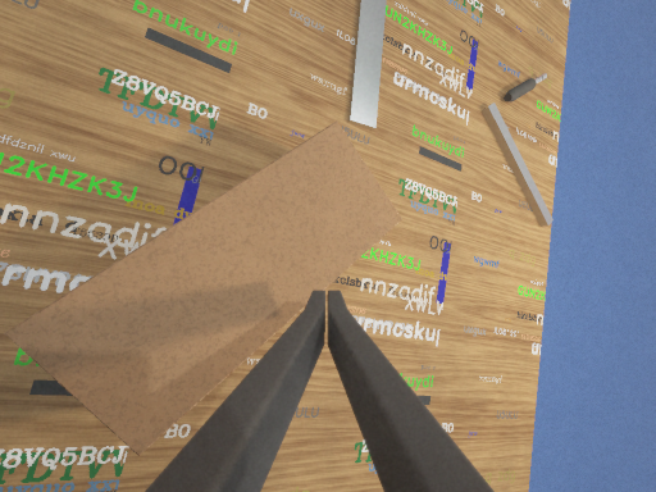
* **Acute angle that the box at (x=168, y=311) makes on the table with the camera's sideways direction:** 39°
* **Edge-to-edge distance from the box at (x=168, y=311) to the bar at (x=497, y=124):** 18 cm
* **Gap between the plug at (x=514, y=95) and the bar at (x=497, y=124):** 2 cm
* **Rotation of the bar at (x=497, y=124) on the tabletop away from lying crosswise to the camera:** 54°
